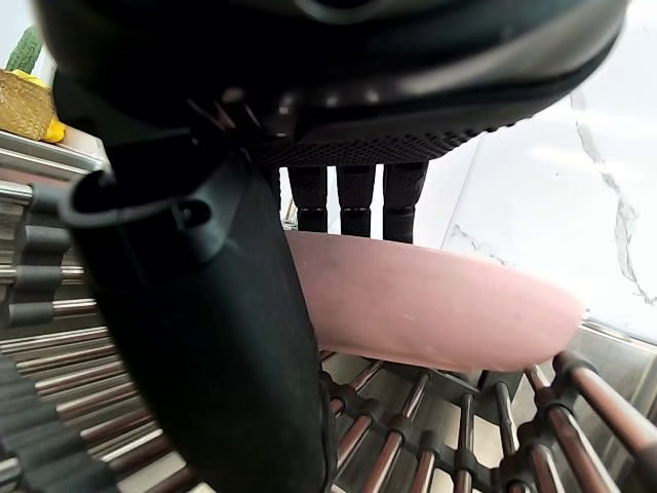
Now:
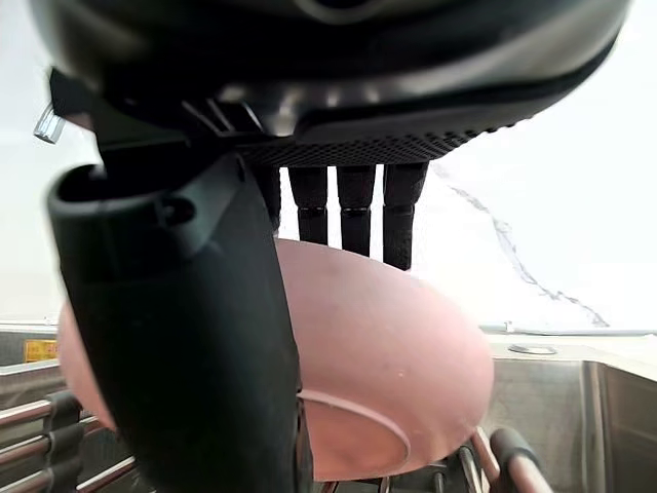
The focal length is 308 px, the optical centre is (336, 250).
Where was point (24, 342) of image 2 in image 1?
hidden
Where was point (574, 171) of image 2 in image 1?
out of view
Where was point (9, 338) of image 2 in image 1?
hidden
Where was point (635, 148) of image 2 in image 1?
out of view
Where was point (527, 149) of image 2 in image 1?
out of view
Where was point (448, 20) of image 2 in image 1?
on the gripper
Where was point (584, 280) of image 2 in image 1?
out of view
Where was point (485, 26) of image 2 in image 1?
on the gripper
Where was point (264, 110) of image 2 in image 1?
on the gripper
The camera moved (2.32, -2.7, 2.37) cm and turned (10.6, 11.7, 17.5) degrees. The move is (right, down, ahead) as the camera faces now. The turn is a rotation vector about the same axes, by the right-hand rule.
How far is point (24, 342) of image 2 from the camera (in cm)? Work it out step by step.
In image 1: hidden, so can't triangulate
Depth ~ 36.5 cm
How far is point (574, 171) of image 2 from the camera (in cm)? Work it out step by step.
In image 1: out of view, so can't triangulate
Depth ~ 35.4 cm
